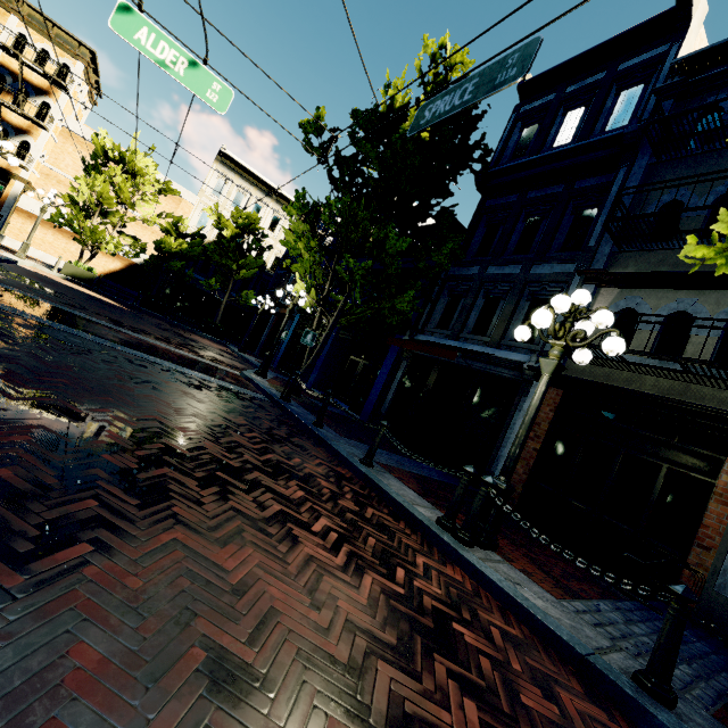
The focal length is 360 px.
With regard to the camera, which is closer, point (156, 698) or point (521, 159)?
point (156, 698)

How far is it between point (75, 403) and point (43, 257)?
89.6 feet

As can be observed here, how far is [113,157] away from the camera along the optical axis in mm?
19531

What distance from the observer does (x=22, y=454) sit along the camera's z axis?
2553 mm

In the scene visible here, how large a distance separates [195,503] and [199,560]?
730 mm

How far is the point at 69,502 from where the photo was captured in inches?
90.3

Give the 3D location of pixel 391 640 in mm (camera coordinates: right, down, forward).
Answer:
(180, 1786, 2348)

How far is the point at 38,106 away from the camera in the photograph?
20.7 meters

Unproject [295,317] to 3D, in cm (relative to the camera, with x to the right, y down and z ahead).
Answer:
(-417, -279, 2208)

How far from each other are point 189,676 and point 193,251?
2363 centimetres

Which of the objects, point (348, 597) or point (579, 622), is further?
point (579, 622)

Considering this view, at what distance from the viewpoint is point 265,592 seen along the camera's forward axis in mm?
2273

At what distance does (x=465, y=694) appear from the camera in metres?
2.17

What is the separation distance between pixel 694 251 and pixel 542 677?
14.0ft

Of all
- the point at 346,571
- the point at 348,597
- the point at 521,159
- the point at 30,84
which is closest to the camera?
the point at 348,597

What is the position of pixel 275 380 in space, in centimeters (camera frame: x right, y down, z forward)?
(-346, 65, 1430)

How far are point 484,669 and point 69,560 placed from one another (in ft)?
8.64

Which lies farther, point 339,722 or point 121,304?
point 121,304

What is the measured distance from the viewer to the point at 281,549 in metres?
2.82

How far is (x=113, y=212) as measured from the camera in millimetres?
19734

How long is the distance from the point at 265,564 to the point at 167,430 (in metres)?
2.42

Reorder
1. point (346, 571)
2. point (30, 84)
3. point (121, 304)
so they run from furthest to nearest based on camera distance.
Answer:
point (30, 84)
point (121, 304)
point (346, 571)

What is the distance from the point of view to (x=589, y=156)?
10.5 meters
